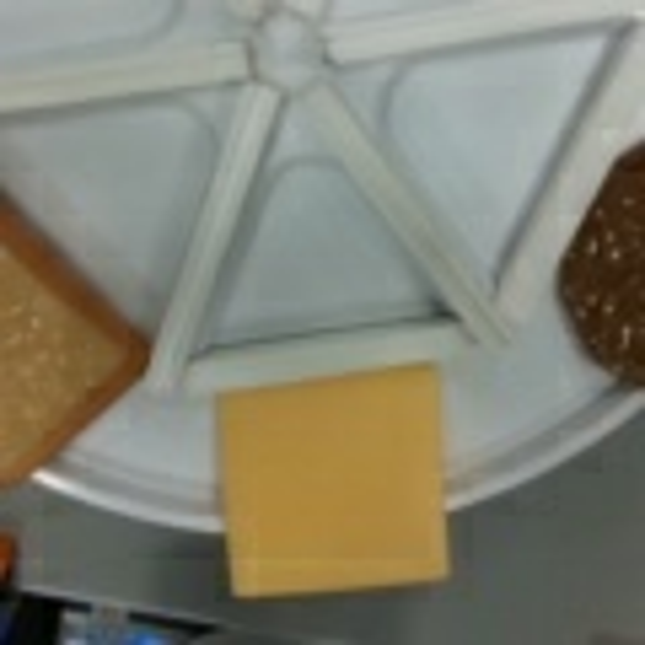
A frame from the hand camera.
The camera sees the spot at pixel (395,88) at a depth of 20.2 cm.
Comparing how far the spot at pixel (567,513) and the spot at pixel (550,34) are from the camera, the nearer is the spot at pixel (550,34).
Taking depth into account, the spot at pixel (29,282) and the spot at pixel (405,491) are 11.6 cm apart.
The spot at pixel (405,491) lies at roughly 23.4 cm from the camera.
By my estimate, the spot at pixel (29,282) is 20.6 cm from the camera.
The image puts the spot at pixel (99,287) at a depth of 22.0 cm.
The spot at pixel (524,330) appears at a camera distance of 22.9 cm.
Measured in 3D, the distance from the spot at pixel (99,287) to the spot at pixel (567,513) is 21.8 cm.
